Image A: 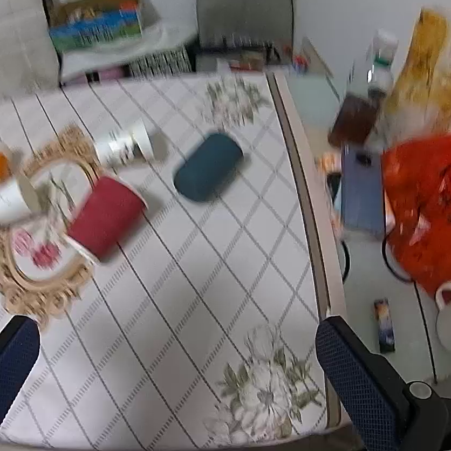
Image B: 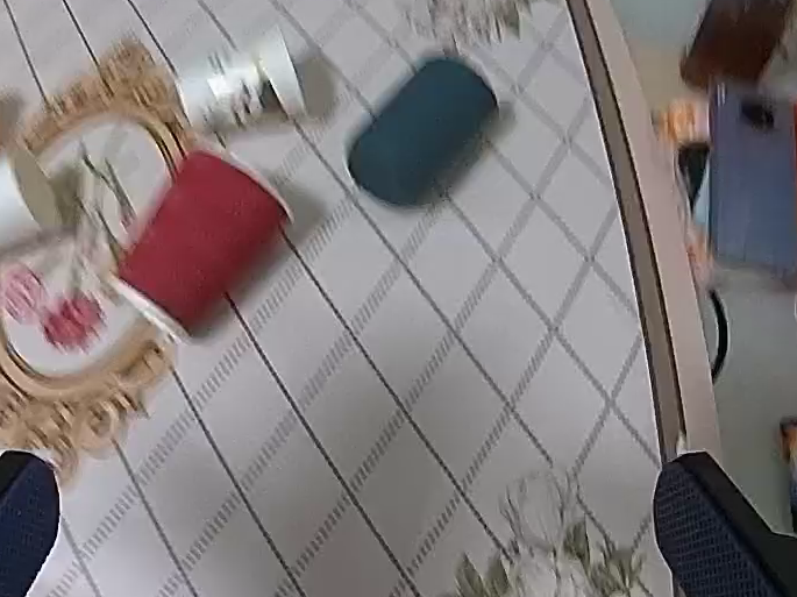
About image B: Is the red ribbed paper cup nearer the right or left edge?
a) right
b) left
b
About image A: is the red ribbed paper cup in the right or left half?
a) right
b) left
b
